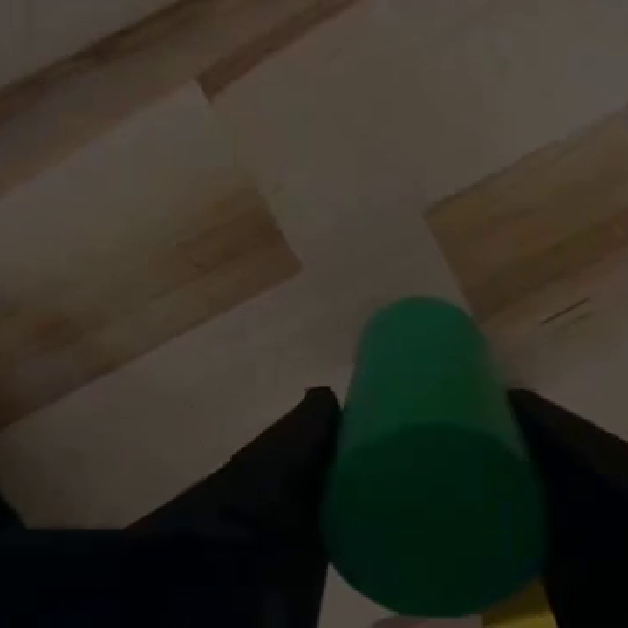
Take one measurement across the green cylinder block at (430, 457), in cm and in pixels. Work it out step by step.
Actual size: about 2.5 cm
Edges: (335, 457), (527, 457)
Size in pixels = 527 - 335 = 192 px
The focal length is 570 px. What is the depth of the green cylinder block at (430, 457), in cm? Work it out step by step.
Depth = focal length * actual size / size in pixels = 570 * 2.5 / 192 = 7.4 cm
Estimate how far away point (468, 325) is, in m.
0.116
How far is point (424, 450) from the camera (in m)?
0.071
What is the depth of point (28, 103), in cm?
11.7
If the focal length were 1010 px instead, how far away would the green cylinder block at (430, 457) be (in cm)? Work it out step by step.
Depth = focal length * actual size / size in pixels = 1010 * 2.5 / 192 = 13.2 cm
